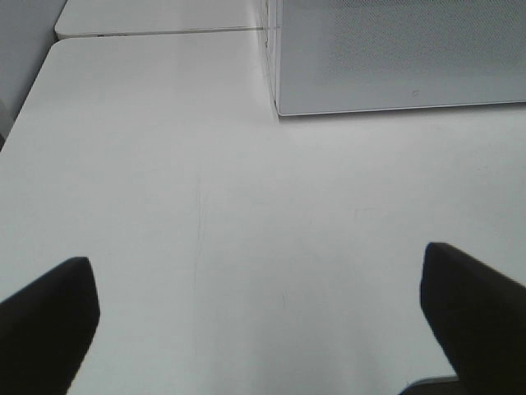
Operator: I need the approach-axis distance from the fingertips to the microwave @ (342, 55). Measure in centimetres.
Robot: 38.6 centimetres
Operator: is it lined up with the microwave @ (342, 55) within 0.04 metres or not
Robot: No
